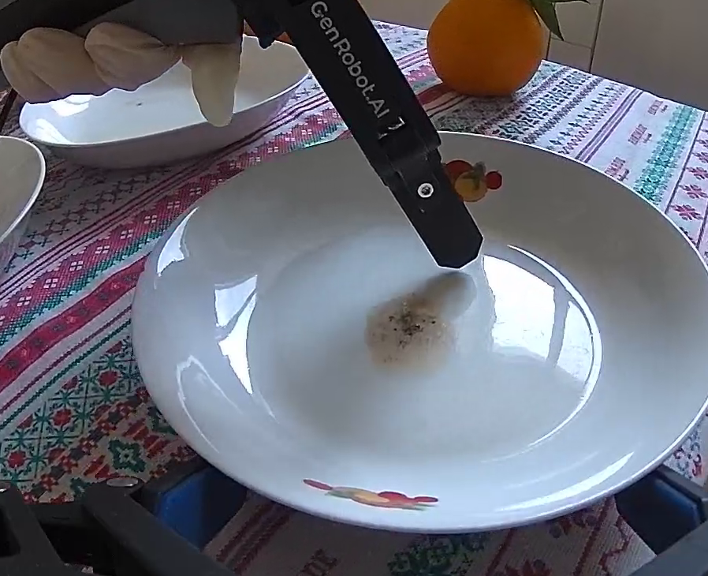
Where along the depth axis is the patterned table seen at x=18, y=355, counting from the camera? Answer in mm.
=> 196 millimeters
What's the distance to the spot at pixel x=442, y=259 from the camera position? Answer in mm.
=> 180 millimeters
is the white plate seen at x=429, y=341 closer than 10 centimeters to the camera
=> no
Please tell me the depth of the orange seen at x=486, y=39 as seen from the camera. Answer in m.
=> 0.348 meters
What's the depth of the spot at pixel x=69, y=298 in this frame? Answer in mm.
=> 222 millimeters
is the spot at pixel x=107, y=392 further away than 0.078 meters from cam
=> yes
